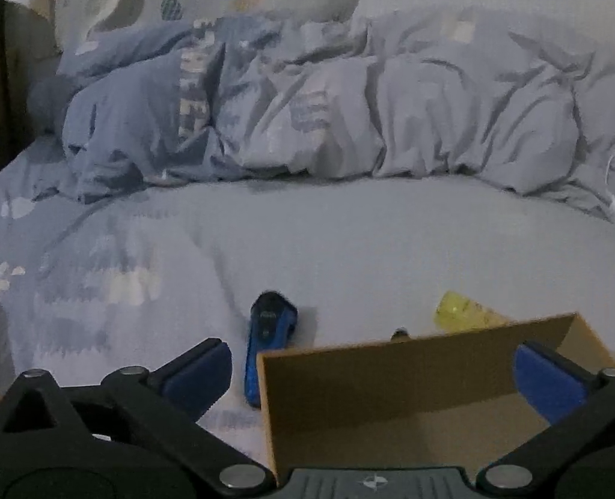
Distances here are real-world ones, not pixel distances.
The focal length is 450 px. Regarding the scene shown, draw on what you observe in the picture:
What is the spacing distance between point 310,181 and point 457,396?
1.812ft

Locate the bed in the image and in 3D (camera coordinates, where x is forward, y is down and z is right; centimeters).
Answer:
[424, 242], at (68.2, -1.1, 18.1)

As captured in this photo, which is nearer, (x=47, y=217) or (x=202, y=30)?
(x=47, y=217)

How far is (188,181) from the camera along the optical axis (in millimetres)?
842

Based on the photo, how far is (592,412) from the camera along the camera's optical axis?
0.236 ft

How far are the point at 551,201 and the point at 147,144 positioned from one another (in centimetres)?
82.1

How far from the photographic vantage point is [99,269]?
59.9 centimetres

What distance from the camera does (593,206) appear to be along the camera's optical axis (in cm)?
80.6

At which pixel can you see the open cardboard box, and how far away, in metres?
(388, 387), 0.364 metres

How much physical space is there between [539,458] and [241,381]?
411mm

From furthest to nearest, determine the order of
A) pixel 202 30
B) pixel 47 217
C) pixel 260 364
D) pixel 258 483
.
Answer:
pixel 202 30, pixel 47 217, pixel 260 364, pixel 258 483

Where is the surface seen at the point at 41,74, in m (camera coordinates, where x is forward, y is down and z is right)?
(1.255, -0.578, -0.937)

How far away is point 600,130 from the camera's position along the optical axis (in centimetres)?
90.3

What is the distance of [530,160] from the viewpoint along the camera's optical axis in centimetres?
83.3

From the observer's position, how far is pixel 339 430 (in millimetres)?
390

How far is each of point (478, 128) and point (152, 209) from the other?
680 mm

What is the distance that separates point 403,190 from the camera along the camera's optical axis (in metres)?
0.840

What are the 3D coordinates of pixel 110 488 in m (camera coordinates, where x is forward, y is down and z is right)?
(0.057, 0.036, -0.031)

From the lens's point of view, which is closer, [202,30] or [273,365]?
[273,365]
